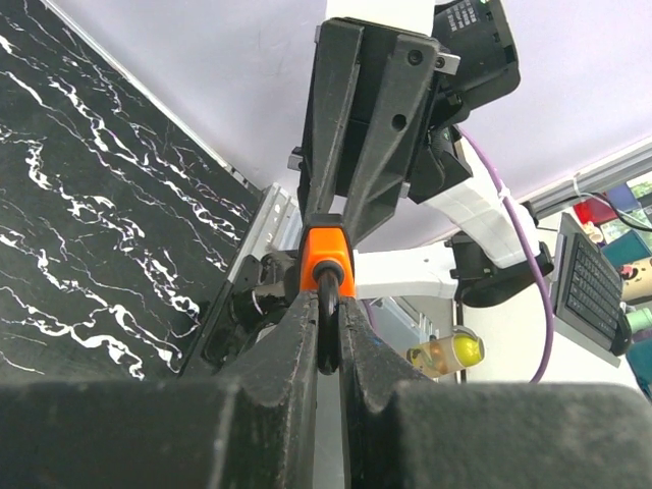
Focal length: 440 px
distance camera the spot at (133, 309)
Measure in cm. Roughly 54 centimetres
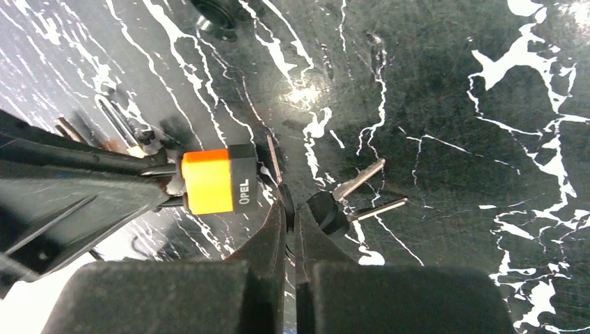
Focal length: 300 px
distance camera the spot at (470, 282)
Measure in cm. Roughly 3 centimetres
